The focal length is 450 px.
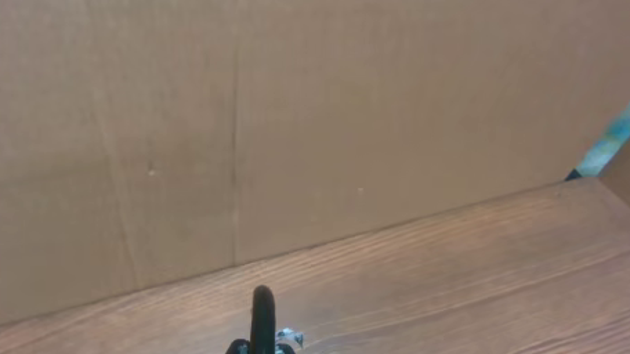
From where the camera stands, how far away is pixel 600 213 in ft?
2.867

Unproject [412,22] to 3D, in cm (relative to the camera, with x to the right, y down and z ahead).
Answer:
(10.3, -16.4, 50.5)

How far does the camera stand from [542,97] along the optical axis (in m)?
0.700

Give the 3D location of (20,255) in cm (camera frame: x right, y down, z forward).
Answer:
(-35.3, 9.3, 49.8)

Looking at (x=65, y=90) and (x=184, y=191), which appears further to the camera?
(x=184, y=191)

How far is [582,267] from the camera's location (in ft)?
2.540

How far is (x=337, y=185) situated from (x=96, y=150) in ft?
1.086

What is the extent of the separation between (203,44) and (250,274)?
375 millimetres

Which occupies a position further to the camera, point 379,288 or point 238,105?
point 379,288

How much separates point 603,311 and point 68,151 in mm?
779

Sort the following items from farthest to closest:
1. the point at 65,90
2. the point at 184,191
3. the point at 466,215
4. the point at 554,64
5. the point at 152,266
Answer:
1. the point at 466,215
2. the point at 554,64
3. the point at 152,266
4. the point at 184,191
5. the point at 65,90

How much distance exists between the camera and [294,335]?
57.6 cm

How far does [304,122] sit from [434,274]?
0.347 metres

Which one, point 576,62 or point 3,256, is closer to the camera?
point 3,256

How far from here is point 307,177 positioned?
24.10 inches

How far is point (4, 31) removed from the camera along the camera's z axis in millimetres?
339

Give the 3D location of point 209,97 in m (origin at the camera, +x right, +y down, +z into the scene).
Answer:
(-0.110, -0.082, 0.463)

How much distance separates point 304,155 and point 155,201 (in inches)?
7.68

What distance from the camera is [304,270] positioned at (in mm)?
695

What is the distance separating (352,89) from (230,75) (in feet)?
0.501

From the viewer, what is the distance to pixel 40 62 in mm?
367

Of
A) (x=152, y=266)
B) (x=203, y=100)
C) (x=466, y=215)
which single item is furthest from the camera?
(x=466, y=215)

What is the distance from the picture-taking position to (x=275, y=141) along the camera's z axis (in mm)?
545
